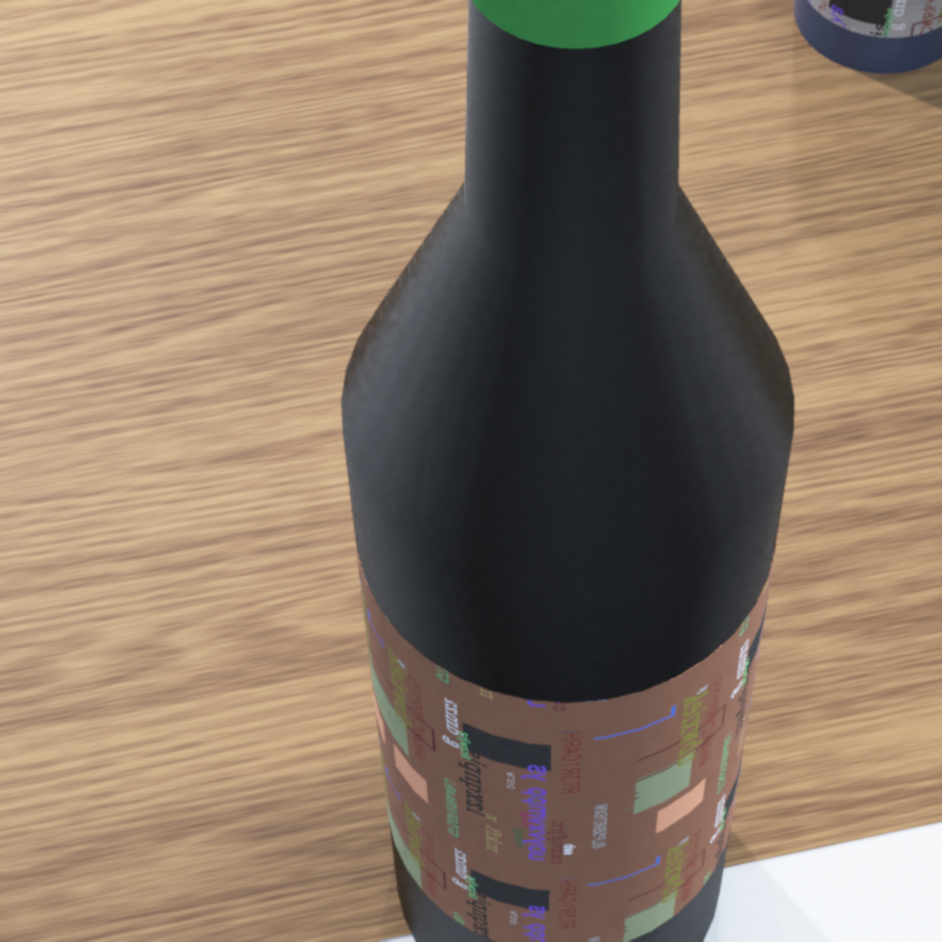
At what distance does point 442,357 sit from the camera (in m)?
0.356

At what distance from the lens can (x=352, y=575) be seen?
0.590 metres

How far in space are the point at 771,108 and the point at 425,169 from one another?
10.3cm

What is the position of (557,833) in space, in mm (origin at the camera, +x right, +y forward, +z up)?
(16, 441, -69)

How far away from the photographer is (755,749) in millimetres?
559

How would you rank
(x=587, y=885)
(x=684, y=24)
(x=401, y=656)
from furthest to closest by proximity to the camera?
(x=684, y=24), (x=587, y=885), (x=401, y=656)

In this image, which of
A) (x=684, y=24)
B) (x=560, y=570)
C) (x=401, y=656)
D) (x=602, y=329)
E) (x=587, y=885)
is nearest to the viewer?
(x=602, y=329)

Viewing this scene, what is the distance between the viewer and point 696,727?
0.423 metres

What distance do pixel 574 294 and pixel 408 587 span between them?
7.1 cm

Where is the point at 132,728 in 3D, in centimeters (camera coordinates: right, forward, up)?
(-8.3, 56.6, -6.3)

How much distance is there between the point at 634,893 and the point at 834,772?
0.101m

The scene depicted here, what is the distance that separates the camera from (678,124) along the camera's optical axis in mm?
329

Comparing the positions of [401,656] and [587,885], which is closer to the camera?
[401,656]

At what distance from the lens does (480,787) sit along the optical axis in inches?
17.02

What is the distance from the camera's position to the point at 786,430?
382 millimetres

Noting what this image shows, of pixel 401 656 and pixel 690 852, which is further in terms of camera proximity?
pixel 690 852

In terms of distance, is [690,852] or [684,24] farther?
[684,24]

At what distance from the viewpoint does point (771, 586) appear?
0.585 m

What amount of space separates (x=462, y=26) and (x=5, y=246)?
15.3 cm

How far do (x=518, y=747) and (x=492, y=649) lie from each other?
33 mm

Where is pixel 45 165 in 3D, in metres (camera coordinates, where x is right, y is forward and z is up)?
(-0.123, 0.670, 0.088)

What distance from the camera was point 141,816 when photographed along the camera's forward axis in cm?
55.3

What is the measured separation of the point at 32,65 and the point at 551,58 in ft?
1.375
